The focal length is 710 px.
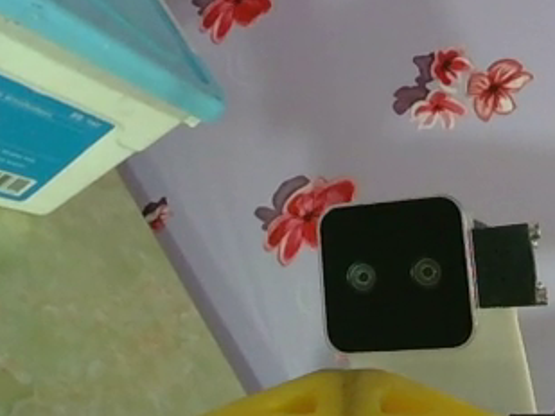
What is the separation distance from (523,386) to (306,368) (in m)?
0.588

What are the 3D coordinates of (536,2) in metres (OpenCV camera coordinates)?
(0.272, -0.216, 0.705)

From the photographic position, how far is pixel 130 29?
0.492m

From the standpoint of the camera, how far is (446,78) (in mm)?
734

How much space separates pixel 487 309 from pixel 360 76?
61.0 cm

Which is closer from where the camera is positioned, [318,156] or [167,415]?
[167,415]

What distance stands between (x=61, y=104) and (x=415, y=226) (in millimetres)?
362

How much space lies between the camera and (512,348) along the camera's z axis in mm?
187

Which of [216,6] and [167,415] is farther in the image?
[216,6]

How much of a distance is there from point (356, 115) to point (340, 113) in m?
0.019

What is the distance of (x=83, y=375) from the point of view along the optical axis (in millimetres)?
527

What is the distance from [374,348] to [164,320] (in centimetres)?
50.3

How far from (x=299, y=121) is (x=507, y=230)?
2.011ft

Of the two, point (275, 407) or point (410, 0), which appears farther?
point (410, 0)

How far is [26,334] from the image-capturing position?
0.506 metres

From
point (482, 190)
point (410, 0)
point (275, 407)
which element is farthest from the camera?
point (410, 0)

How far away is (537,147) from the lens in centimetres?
69.1

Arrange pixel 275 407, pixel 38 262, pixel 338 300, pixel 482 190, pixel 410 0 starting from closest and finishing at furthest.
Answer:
pixel 275 407, pixel 338 300, pixel 38 262, pixel 482 190, pixel 410 0

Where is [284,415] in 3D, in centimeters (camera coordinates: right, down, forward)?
(0.1, 2.3, 8.0)

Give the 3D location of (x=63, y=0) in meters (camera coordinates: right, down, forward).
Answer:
(-0.125, -0.122, 0.416)

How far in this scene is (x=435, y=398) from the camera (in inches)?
3.19

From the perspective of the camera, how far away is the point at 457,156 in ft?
2.369

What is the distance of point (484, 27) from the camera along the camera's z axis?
724mm
